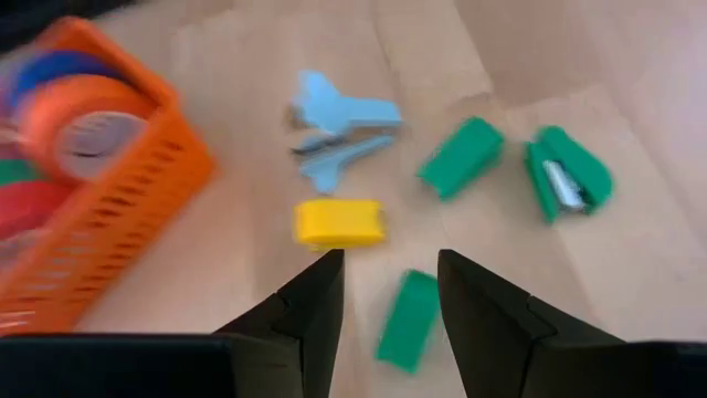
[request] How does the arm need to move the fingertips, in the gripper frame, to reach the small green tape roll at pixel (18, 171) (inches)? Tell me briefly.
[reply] You'd move 6.9 inches to the left, 0.4 inches up and 2.8 inches forward.
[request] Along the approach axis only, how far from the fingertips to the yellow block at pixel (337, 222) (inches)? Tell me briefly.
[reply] Close to 1.7 inches.
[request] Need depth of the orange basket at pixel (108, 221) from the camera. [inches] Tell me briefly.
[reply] 6.4 inches from the camera.
